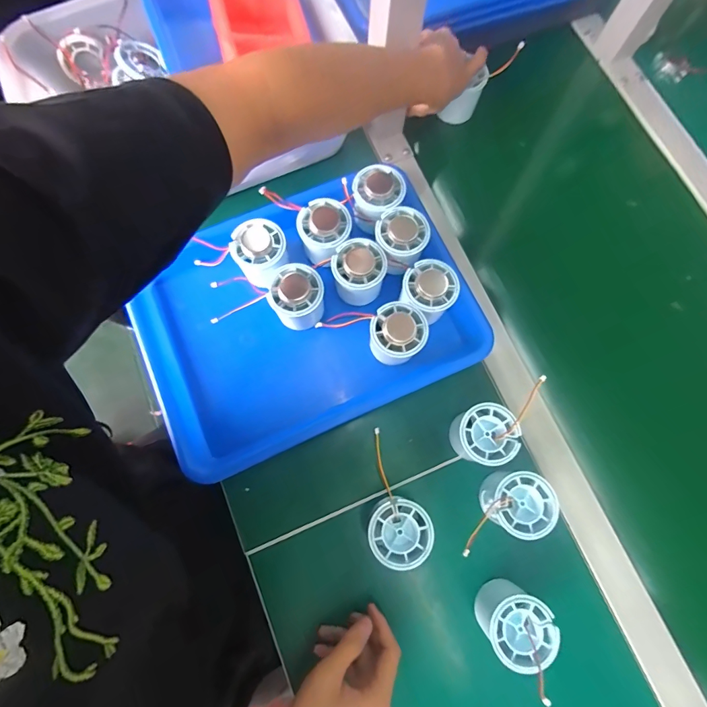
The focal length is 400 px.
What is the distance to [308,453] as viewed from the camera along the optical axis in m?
0.41

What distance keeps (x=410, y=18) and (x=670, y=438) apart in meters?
0.84

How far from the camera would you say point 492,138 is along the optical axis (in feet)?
2.14

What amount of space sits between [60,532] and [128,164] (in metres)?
0.16

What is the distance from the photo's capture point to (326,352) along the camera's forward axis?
0.43 meters

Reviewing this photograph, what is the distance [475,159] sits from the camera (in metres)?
0.68

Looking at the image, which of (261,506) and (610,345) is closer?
(261,506)

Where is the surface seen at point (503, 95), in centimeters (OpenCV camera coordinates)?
(23.0, -39.6, 60.6)

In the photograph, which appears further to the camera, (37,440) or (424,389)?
(424,389)

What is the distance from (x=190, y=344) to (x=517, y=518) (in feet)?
1.21

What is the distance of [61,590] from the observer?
16.9 centimetres

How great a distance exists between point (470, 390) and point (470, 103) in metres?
0.35

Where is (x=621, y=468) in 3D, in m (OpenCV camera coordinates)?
(0.563, 0.241, 0.830)

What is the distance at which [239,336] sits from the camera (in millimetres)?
438

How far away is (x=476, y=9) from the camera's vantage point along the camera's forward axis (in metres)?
0.47

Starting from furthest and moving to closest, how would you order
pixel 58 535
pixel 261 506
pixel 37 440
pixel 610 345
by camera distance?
pixel 610 345 → pixel 261 506 → pixel 37 440 → pixel 58 535

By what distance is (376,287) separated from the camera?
436mm

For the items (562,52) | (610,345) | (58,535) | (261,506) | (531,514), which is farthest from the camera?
(610,345)

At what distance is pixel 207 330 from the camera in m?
0.44

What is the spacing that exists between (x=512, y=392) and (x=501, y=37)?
1.499 feet

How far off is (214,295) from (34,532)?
1.032ft

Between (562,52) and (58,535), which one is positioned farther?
(562,52)

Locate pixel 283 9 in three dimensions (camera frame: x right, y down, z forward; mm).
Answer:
(-81, -396, 455)
